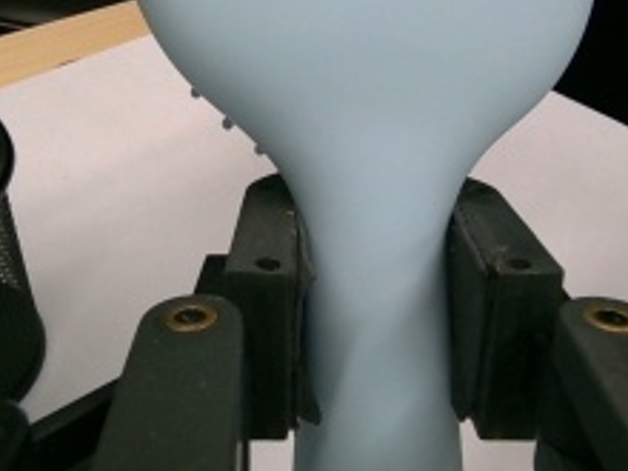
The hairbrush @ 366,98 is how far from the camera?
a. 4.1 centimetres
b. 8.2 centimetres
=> b. 8.2 centimetres
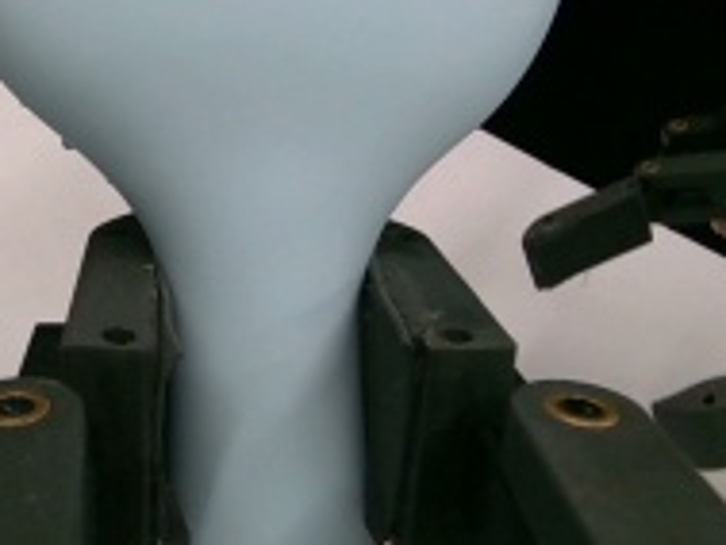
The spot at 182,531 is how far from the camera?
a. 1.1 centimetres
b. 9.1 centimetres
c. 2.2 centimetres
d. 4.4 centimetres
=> b. 9.1 centimetres
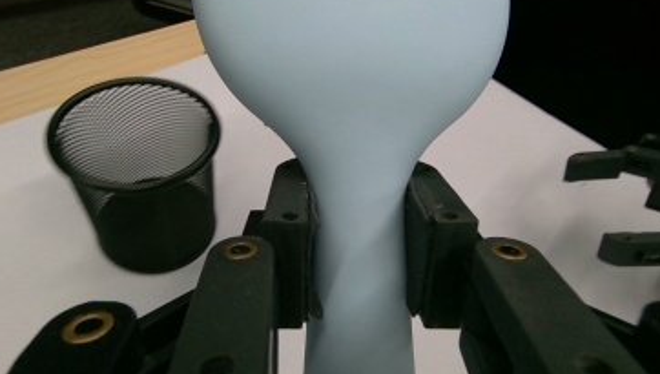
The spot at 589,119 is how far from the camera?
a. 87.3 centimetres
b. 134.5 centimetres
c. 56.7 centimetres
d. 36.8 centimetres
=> c. 56.7 centimetres
